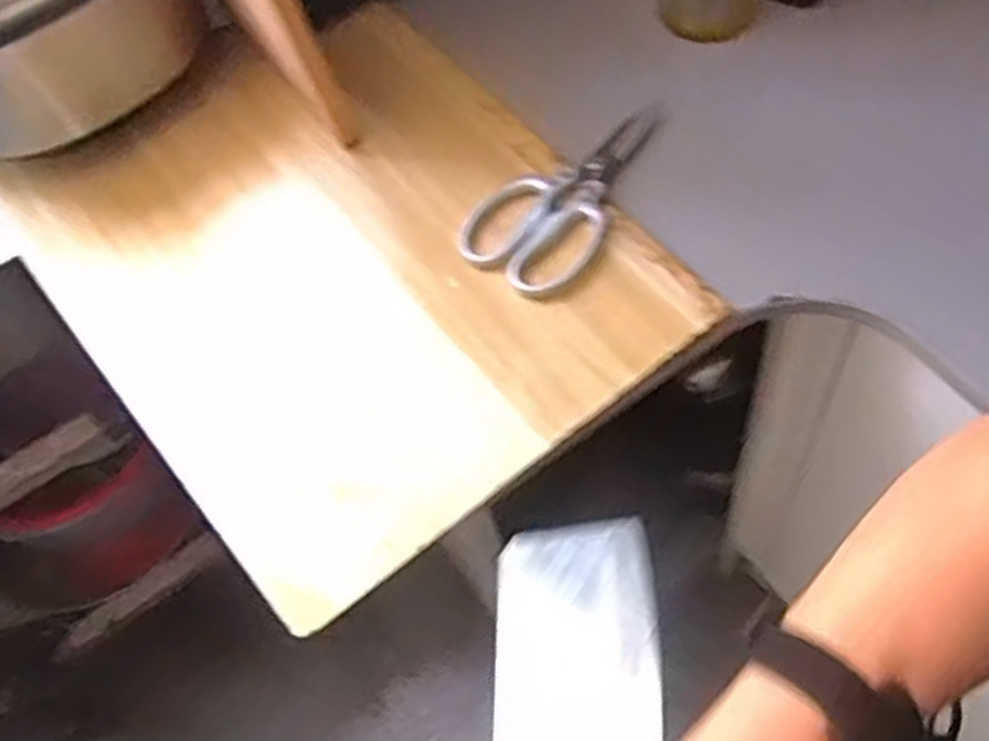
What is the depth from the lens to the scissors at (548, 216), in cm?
72.4
